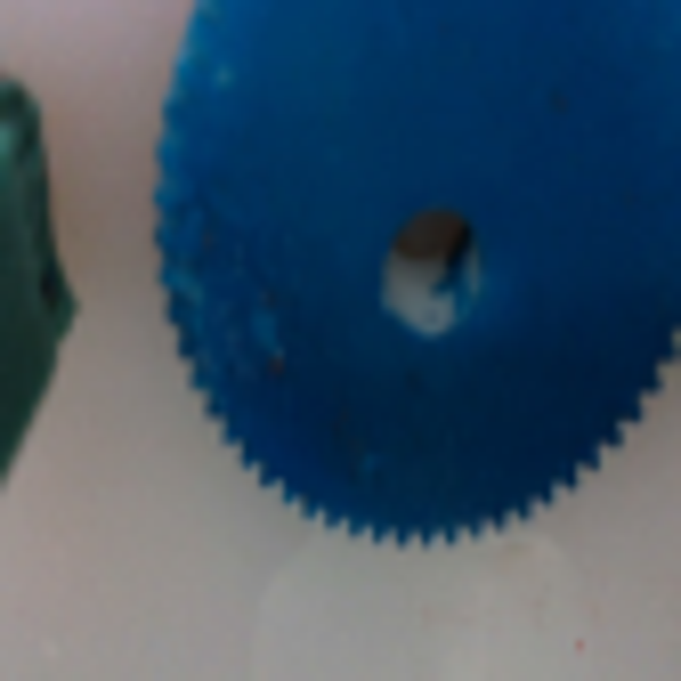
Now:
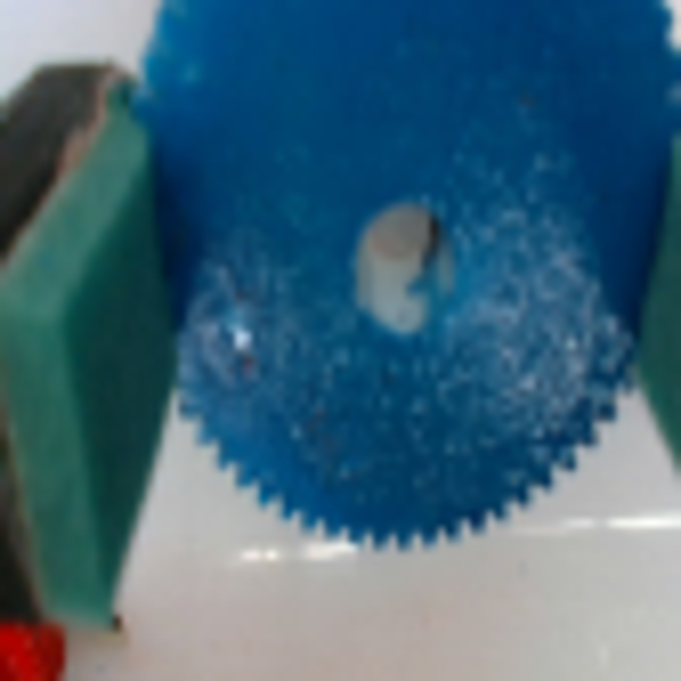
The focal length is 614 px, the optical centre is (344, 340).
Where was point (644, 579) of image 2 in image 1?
out of view
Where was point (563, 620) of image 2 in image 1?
out of view
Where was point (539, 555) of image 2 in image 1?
out of view
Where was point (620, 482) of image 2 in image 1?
[472, 655]
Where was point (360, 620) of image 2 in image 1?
out of view
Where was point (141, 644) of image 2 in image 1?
out of view
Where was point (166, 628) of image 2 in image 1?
out of view
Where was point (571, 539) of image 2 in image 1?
out of view
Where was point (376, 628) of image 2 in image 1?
out of view
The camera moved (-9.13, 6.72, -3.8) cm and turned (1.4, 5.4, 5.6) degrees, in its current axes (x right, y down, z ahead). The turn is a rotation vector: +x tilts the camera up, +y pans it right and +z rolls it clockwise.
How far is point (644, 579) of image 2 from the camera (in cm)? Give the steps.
Match in image 1: out of view, so can't triangulate
Estimated depth ~ 29.4 cm
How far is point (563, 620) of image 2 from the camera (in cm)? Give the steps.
Match in image 1: out of view, so can't triangulate
Estimated depth ~ 29.6 cm
